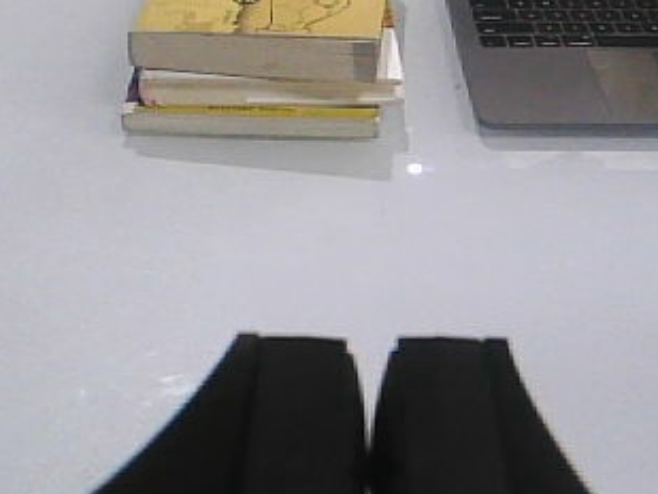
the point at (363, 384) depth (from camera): 0.479 m
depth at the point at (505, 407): 0.101 m
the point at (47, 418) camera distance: 0.461 m
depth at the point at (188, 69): 0.603 m
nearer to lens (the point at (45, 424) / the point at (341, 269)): the point at (45, 424)
